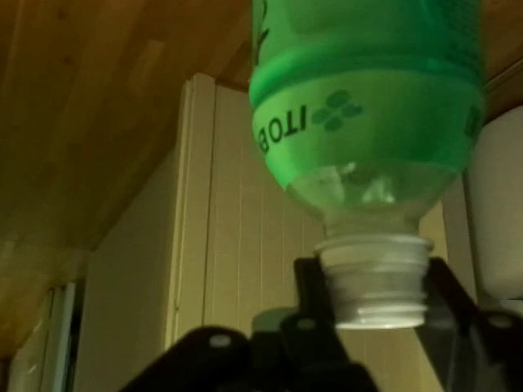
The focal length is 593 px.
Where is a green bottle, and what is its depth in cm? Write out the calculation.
Position in the image: (367, 89)
Edge pixels: (252, 128), (479, 128)
Apparent size = 479 − 252 = 227 px
Physical size ≈ 5.9 cm
Distance from the camera = focal length × physical size ÷ apparent size = 593 × 5.9 ÷ 227 = 15.4 cm
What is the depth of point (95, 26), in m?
1.712
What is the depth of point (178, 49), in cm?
178.7
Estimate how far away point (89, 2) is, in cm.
163.5
